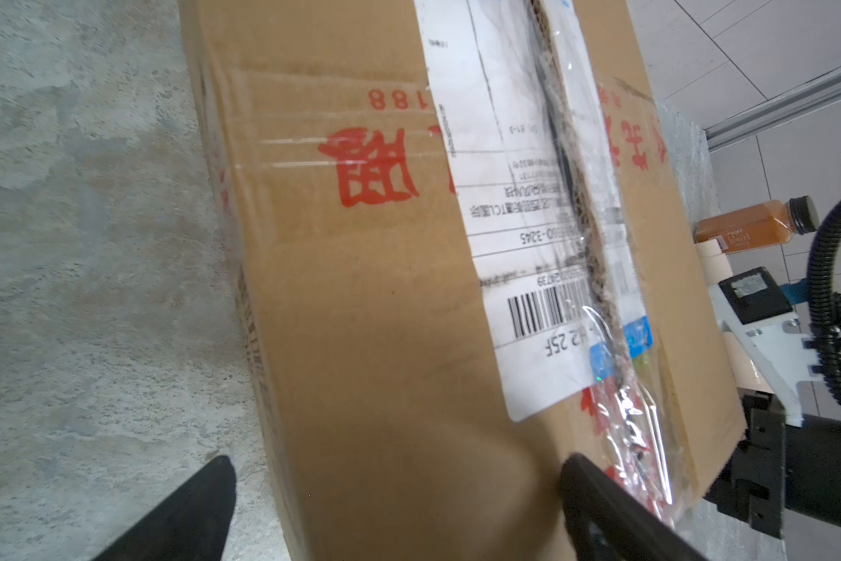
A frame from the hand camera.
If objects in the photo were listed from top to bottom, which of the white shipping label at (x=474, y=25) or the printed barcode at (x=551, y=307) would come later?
the printed barcode
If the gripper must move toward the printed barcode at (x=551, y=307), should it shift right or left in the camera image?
right
